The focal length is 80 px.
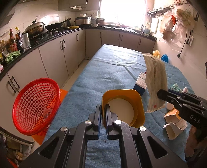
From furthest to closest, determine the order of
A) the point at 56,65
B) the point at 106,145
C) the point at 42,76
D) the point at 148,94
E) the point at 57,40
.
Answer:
the point at 56,65
the point at 57,40
the point at 42,76
the point at 148,94
the point at 106,145

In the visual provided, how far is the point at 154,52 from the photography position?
833mm

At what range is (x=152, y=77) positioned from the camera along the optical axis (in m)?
0.13

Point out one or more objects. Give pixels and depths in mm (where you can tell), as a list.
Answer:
- yellow square tub [137,102]: 123 mm
- packet [155,77]: 129 mm
- red mesh basket [36,106]
- blue-clothed table [109,67]: 310 mm

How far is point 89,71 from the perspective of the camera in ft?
0.91

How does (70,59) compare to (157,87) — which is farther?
(70,59)

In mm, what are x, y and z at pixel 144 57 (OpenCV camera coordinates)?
(81, -55, 134)

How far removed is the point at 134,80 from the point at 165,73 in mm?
146

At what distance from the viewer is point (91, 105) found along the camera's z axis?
18.4 cm

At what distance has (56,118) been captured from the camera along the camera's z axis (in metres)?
0.15

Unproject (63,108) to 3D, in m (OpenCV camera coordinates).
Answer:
(-0.095, 0.054, 0.168)

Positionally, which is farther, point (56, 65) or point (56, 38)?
point (56, 65)

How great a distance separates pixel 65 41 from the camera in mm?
891

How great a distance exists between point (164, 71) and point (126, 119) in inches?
4.64

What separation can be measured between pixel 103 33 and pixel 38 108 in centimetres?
157.9

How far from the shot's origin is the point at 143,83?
20.8 centimetres

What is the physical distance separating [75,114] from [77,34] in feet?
4.56

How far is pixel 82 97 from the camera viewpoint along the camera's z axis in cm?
19.6
